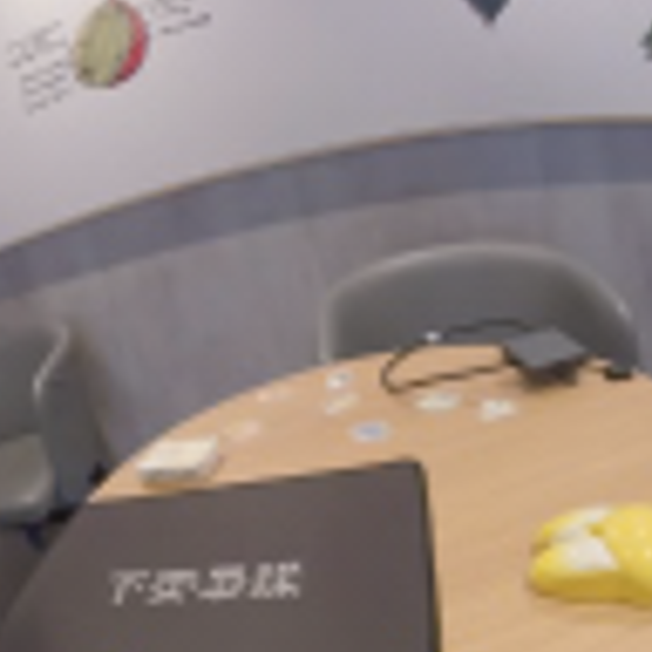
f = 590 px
What's nearer the camera in this picture, the point seen at (607, 560) or the round table seen at (465, 410)? Reply in plain English.
The point seen at (607, 560), it seems.
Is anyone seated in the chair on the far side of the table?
No, that chair is unoccupied.
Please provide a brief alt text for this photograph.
Cluttered wooden table with grey chairs
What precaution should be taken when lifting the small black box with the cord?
Avoid snagging or pulling its cord
